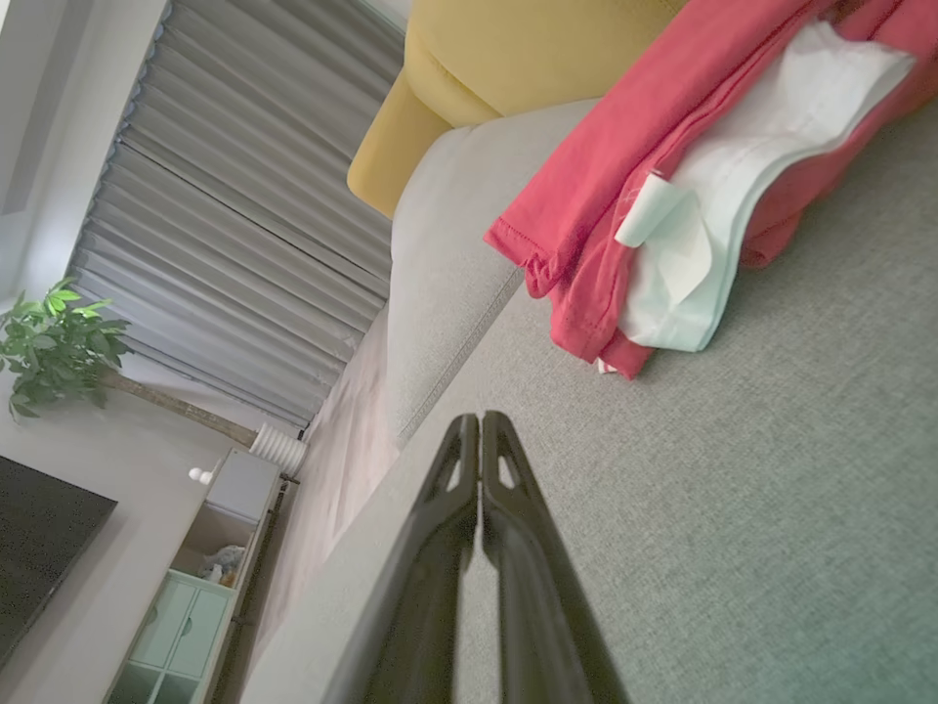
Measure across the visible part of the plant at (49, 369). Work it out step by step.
Real span: about 74.8 cm
Edge pixels: (26, 417), (82, 303)
Span in pixels = sqrt((82 - 26)^2 + (417 - 303)^2) = 127 px
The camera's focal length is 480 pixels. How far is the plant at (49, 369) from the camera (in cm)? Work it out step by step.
Depth = focal length * real span / span in pixels = 480 * 74.8 / 127 = 282.7 cm
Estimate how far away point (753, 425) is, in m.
0.156
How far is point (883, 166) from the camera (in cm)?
15.8
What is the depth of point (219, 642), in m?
2.043
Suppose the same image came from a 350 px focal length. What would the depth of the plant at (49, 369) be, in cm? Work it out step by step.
Depth = focal length * real span / span in pixels = 350 * 74.8 / 127 = 206.1 cm
